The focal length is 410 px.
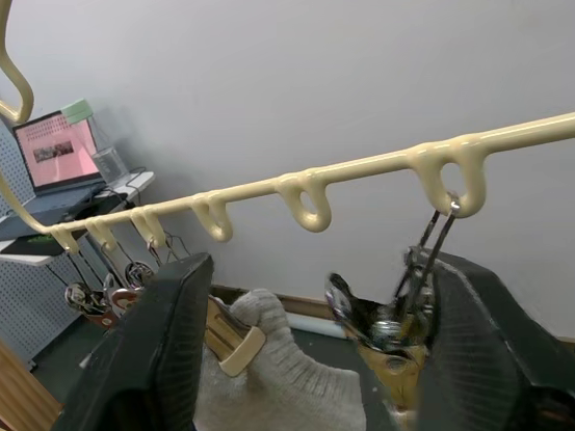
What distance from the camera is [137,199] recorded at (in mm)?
1062

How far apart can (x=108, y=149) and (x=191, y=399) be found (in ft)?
3.847

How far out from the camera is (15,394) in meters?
0.402

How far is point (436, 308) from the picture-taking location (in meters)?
0.094

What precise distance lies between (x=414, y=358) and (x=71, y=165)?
50.80 inches

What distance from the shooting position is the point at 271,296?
0.140 meters

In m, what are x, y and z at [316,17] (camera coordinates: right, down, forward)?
(0.056, -0.381, 0.779)

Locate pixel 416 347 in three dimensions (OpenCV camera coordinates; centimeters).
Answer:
(2.9, 3.0, 9.3)

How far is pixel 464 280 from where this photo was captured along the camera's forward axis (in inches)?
3.21

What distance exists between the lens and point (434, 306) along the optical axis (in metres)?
0.096

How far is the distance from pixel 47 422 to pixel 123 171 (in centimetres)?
81.1

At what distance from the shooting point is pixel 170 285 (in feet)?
0.259

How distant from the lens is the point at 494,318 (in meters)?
0.070

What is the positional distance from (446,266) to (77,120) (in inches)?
45.82

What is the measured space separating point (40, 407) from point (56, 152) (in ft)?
3.143

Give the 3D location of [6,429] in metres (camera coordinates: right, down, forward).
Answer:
(-0.316, 0.241, 0.439)

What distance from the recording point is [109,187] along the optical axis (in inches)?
43.78
